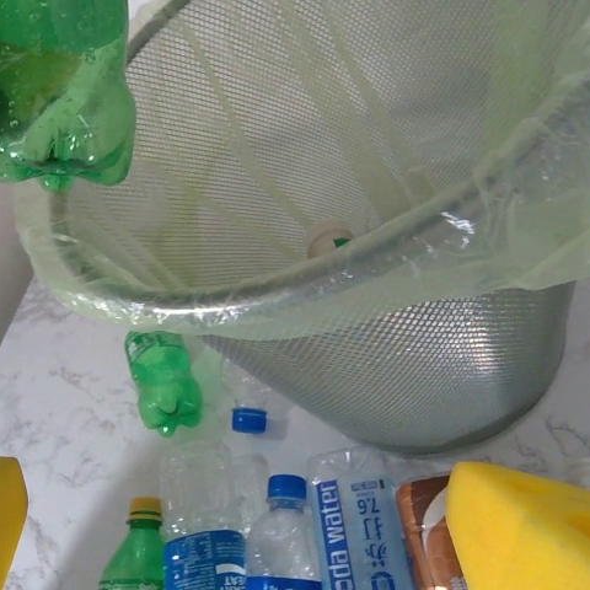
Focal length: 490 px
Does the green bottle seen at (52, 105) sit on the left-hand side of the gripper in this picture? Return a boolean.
True
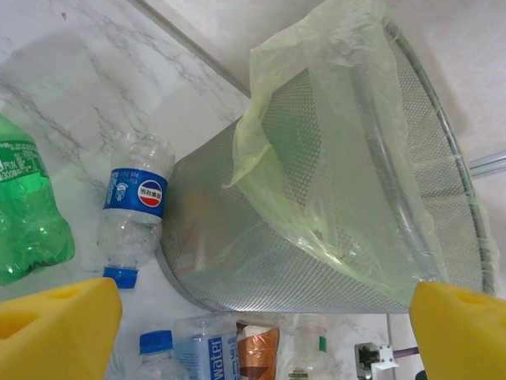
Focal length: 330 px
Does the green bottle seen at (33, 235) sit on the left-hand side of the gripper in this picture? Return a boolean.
True
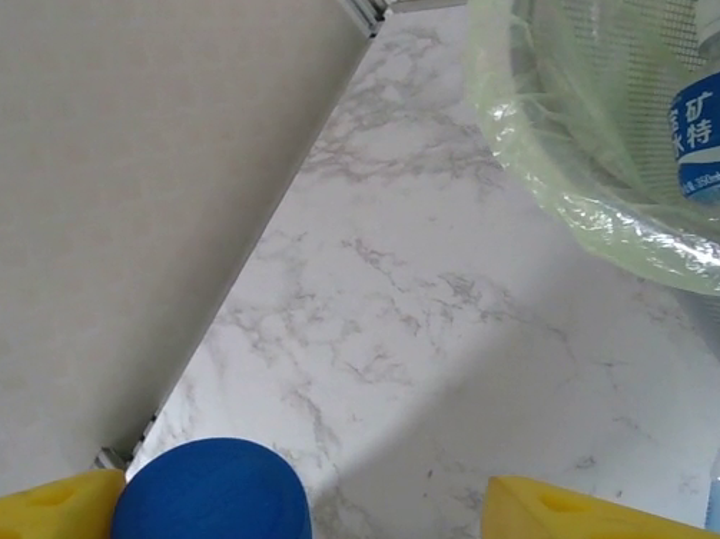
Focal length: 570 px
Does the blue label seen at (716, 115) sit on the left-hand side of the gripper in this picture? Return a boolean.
False
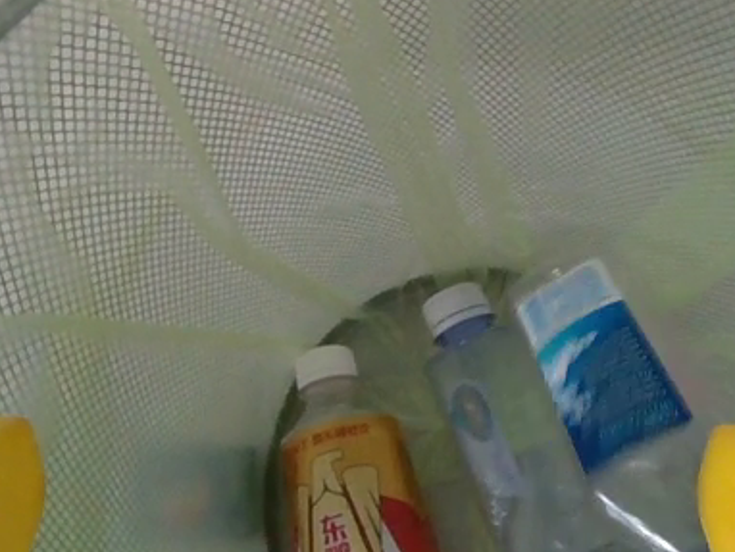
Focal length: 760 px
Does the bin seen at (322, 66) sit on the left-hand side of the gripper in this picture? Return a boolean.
True
